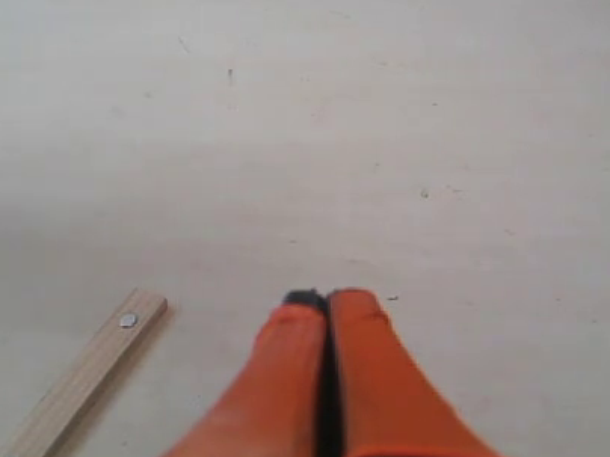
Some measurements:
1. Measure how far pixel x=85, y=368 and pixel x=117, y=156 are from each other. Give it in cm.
Straight-line distance, pixel x=85, y=368 to pixel x=117, y=156: 16.0 centimeters.
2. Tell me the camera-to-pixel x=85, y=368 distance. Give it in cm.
Seen from the camera, pixel x=85, y=368 lies at a depth of 33.0 centimeters.
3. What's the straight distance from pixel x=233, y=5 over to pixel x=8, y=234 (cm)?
A string stretched from pixel x=233, y=5 to pixel x=8, y=234 would measure 28.9 centimeters.
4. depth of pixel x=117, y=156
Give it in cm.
In this image, the depth of pixel x=117, y=156 is roughly 45.2 centimeters.
